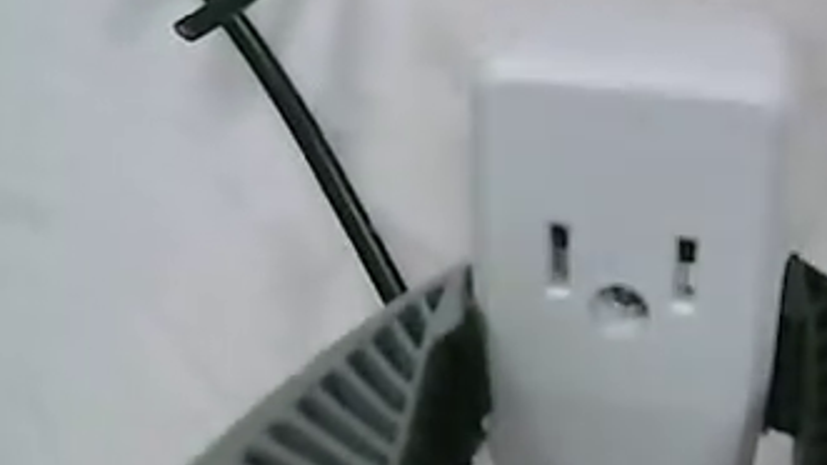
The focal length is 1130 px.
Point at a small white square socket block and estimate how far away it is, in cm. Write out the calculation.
Position in the image: (630, 251)
Edge pixels: (475, 280), (780, 280)
Apparent size = 780 - 475 = 305 px
True size ≈ 3.1 cm
Depth = focal length * true size / apparent size = 1130 * 3.1 / 305 = 11.5 cm
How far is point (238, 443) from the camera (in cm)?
9.6
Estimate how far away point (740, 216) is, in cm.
10.6
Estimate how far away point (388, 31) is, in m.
0.220
